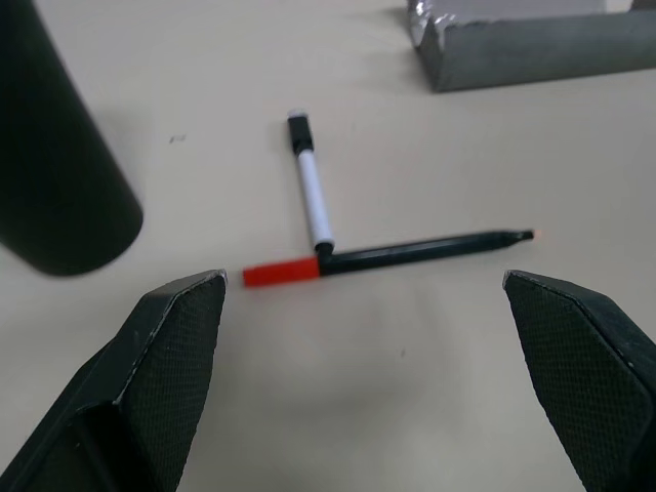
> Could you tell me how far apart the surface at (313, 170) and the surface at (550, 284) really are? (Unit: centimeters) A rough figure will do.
roughly 14 cm
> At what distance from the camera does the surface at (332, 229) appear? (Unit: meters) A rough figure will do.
roughly 0.19 m
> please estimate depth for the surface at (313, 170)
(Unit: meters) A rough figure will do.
roughly 0.21 m
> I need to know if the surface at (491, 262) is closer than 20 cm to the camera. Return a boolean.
true
